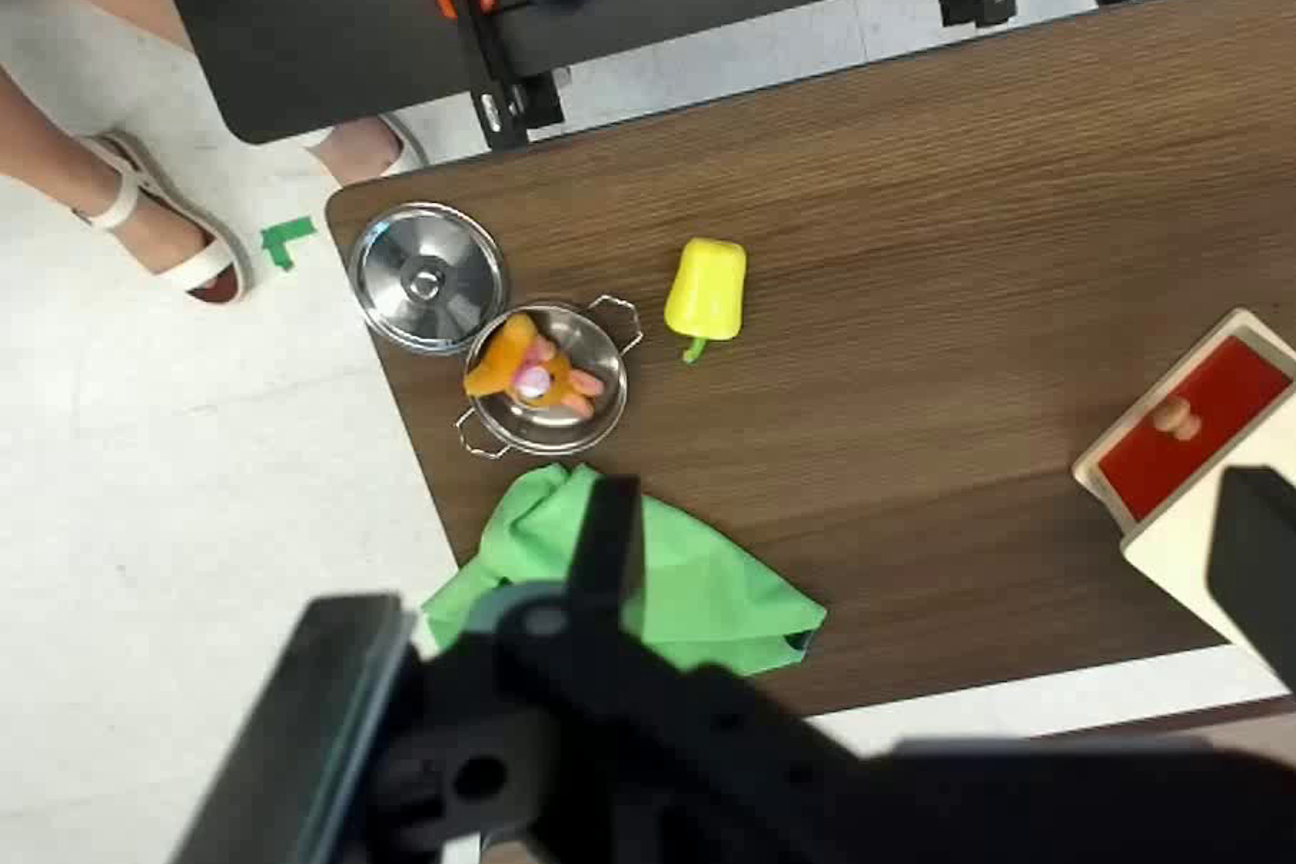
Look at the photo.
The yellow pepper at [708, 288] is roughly 0.045 metres across.
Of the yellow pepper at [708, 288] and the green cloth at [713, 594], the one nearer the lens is the yellow pepper.
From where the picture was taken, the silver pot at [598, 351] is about 0.659 metres away.
